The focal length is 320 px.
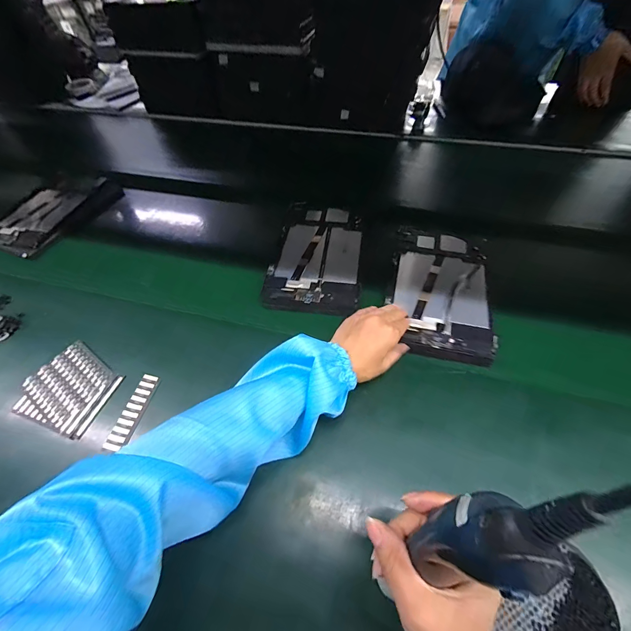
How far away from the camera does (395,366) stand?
424mm

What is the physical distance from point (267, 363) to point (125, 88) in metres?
1.200

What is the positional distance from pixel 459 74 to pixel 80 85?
124.0 cm

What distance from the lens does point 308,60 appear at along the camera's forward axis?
76.6cm

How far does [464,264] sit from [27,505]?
55.4cm

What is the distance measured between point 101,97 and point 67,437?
3.836 ft

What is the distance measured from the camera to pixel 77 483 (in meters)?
0.216

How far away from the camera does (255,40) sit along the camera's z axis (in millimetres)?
778

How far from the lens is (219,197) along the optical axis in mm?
800

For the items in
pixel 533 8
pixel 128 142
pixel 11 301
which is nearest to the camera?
pixel 11 301

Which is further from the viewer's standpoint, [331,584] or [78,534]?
[331,584]

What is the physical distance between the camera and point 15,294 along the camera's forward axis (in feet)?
1.757

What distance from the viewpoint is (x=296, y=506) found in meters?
0.345

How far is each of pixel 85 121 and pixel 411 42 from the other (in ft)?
3.304

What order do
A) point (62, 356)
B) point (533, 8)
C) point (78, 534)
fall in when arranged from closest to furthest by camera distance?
point (78, 534) < point (62, 356) < point (533, 8)

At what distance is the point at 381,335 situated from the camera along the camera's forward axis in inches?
14.42

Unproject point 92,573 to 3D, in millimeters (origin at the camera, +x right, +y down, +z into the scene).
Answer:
(-131, 152, 188)

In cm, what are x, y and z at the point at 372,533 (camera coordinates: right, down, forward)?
(4.1, 15.6, 22.8)

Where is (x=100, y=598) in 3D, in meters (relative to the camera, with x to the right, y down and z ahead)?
(-0.124, 0.162, 0.183)

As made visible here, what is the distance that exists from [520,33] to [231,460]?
1005 mm

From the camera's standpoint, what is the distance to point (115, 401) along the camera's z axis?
1.366 ft

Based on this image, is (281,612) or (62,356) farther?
(62,356)

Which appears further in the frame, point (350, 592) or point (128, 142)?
point (128, 142)
